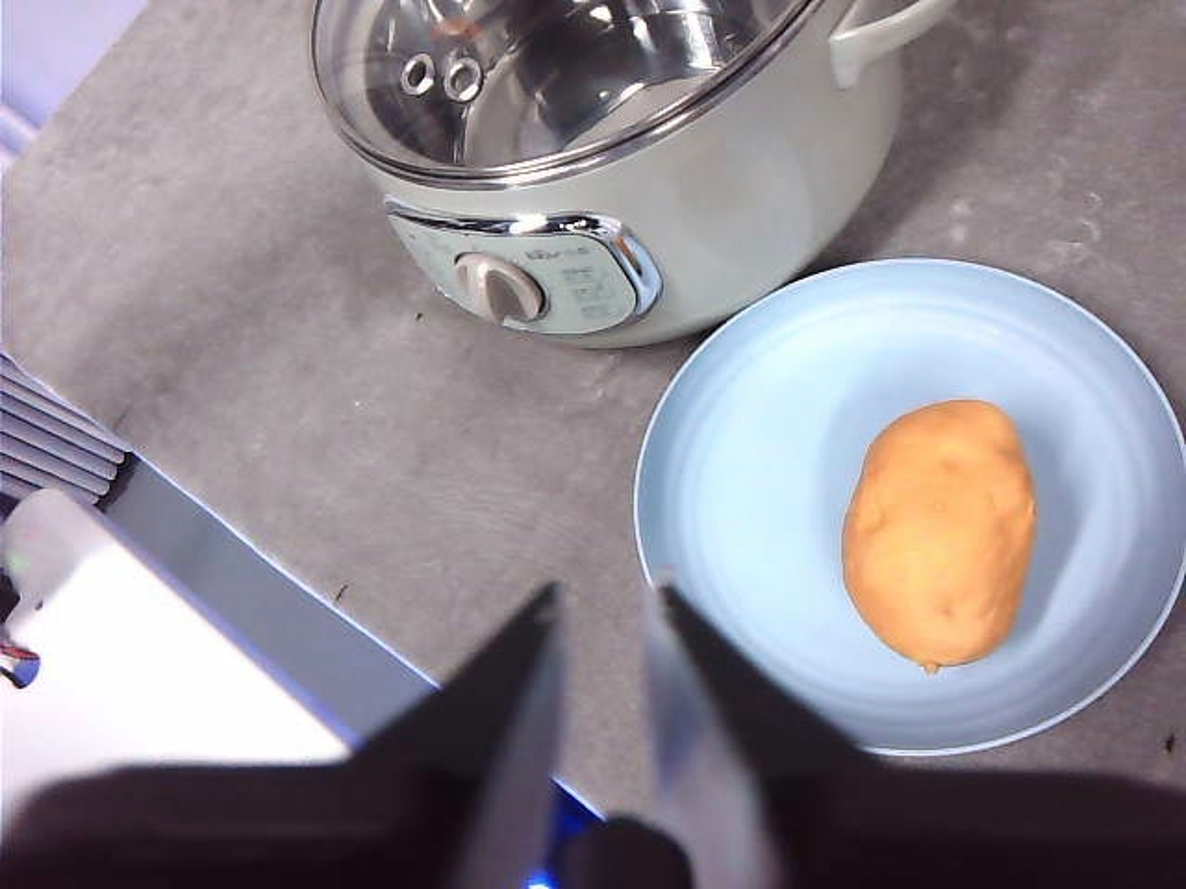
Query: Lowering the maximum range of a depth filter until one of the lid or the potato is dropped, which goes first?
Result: the lid
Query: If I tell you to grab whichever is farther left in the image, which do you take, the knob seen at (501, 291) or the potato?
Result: the knob
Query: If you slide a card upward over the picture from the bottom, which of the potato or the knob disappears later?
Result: the knob
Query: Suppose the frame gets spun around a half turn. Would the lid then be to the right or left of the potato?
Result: right
